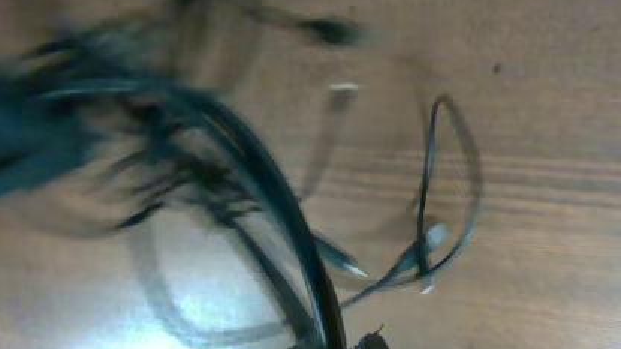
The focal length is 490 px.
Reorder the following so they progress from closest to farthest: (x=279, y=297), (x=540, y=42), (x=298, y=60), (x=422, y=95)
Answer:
(x=540, y=42)
(x=422, y=95)
(x=298, y=60)
(x=279, y=297)

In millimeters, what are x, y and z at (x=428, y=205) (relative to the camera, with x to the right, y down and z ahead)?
(84, 22, 338)

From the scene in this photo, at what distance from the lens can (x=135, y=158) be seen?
0.458m

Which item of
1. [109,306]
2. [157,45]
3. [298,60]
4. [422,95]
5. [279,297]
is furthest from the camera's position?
[109,306]

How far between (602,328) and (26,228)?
1.830ft

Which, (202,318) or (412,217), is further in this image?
(202,318)

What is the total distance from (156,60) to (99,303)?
0.826 feet

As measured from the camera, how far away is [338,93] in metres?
0.363

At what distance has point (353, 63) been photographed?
1.165 ft

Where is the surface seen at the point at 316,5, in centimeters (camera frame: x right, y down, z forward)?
(0.5, -12.7, 36.6)

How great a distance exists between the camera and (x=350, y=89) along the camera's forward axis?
35.8 cm

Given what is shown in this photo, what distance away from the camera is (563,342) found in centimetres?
30.3

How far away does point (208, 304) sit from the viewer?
1.449ft

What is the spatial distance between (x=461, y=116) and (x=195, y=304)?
11.37 inches

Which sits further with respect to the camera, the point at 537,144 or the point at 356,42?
the point at 356,42

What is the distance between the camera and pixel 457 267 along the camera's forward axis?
332 millimetres

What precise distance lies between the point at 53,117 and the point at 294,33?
26.8 centimetres

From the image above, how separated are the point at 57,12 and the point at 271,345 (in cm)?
38.0

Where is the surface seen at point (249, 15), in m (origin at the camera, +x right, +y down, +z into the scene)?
(-0.048, -0.127, 0.394)

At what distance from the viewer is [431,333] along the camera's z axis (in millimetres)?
345

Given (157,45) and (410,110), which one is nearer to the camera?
(410,110)

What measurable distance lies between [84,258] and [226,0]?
299 millimetres

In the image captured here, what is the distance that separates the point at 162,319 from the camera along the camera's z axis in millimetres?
470
